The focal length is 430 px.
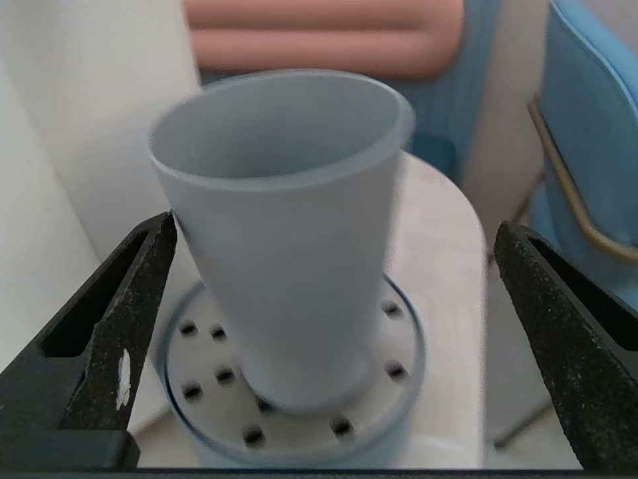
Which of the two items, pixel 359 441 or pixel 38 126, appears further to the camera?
pixel 359 441

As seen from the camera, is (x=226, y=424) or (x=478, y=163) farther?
(x=478, y=163)

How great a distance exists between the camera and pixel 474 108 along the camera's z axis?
104.4cm

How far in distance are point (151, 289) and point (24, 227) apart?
0.071m

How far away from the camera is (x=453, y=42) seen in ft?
3.074

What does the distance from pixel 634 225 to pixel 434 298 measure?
1.351 feet

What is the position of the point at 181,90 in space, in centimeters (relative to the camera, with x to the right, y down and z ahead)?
(-6.1, -6.6, 19.1)

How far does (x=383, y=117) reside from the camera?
0.477 ft

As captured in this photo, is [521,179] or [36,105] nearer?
[36,105]

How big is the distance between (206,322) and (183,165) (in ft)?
0.331

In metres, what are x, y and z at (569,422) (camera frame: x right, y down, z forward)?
(0.050, 0.037, 0.090)

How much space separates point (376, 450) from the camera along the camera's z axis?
187 mm

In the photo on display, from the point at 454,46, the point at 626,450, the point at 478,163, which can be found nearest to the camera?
the point at 626,450

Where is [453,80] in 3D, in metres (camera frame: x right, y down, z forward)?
(0.307, -0.362, 1.017)

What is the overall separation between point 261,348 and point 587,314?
0.108m

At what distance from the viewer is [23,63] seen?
127 millimetres

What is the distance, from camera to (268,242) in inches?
4.76

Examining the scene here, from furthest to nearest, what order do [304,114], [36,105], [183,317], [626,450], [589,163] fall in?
[589,163]
[183,317]
[304,114]
[36,105]
[626,450]

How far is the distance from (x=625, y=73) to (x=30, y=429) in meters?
0.655

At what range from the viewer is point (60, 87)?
138mm

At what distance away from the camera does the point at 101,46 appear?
0.149m

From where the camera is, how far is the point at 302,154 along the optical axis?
178mm
